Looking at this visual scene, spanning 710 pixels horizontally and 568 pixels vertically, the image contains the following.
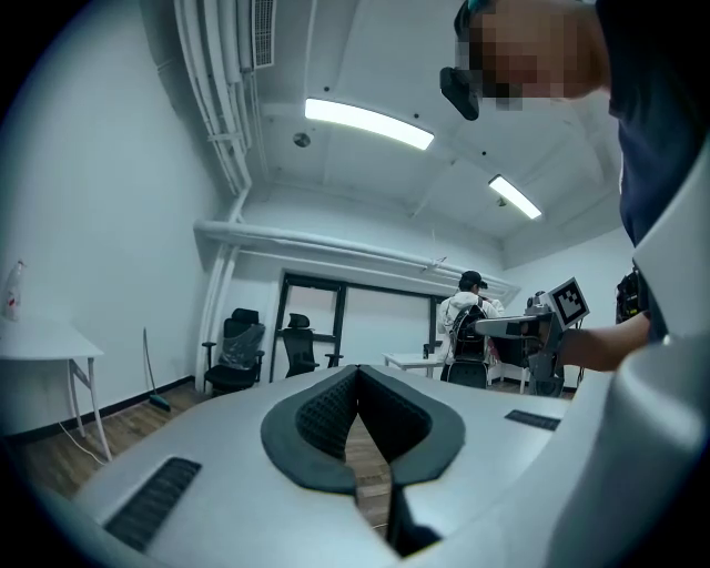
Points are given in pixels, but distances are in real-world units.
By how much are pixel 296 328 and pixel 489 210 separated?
3938 mm

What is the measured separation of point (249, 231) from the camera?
1715 mm

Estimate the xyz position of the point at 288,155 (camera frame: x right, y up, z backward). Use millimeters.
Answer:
(-1031, 1947, -2092)

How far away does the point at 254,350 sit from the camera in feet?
5.968

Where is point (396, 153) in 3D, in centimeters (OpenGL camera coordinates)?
(55.5, 181.1, -196.3)

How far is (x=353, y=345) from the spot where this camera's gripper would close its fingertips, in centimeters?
263.5

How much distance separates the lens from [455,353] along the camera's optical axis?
1235mm

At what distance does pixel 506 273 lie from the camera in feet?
10.648

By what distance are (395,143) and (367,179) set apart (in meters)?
0.746

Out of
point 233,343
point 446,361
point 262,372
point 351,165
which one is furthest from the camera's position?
point 351,165

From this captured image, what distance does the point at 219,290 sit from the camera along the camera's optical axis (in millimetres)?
1823

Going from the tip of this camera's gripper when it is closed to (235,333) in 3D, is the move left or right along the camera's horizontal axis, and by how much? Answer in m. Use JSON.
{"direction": "left", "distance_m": 1.526}

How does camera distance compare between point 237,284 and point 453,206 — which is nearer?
point 237,284

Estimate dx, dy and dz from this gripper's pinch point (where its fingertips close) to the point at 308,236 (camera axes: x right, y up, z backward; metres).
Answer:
(-0.561, 0.594, -1.756)

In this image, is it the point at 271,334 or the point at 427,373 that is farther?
the point at 427,373

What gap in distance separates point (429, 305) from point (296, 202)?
2.969 metres

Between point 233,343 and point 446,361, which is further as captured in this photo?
point 233,343

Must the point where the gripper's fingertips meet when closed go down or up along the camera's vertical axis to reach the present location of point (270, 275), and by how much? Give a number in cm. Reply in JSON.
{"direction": "up", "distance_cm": 16.2}

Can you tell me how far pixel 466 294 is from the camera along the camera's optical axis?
1392 mm

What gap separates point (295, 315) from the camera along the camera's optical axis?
2029 mm

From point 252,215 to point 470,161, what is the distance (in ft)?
10.636

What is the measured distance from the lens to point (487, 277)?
251.2 centimetres

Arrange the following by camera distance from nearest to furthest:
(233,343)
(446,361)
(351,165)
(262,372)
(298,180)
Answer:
(446,361) < (233,343) < (262,372) < (351,165) < (298,180)

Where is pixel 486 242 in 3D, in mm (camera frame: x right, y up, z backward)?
(3098, 981, -3367)

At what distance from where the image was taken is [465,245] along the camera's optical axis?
311.4 cm

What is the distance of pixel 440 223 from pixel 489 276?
1385mm

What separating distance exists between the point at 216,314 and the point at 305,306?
125.2 centimetres
